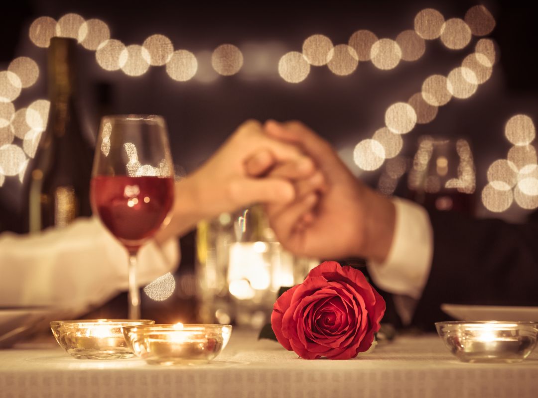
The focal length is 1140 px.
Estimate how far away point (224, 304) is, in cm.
145.5
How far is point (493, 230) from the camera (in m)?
1.39
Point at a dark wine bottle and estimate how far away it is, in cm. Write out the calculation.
Position in the image: (61, 149)
Edges: (58, 226), (66, 39)
Span in pixels = sqrt((66 - 58)**2 + (226 - 39)**2) = 187 px
Physical span ~ 25.3 cm
Distance from the camera = focal length * physical span / span in pixels = 1140 * 25.3 / 187 = 154.2 cm
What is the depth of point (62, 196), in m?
1.55
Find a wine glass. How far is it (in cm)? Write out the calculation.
Position in the image: (132, 184)
Edges: (132, 115), (132, 318)
Span in pixels = 318 - 115 = 203 px
Physical span ~ 18.9 cm
Distance from the camera = focal length * physical span / span in pixels = 1140 * 18.9 / 203 = 106.1 cm
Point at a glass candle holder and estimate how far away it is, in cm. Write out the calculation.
Position in the image: (177, 343)
Edges: (127, 343), (227, 342)
Span in pixels = sqrt((227 - 127)**2 + (343 - 342)**2) = 100 px
Physical span ~ 7.3 cm
Distance from the camera = focal length * physical span / span in pixels = 1140 * 7.3 / 100 = 83.2 cm
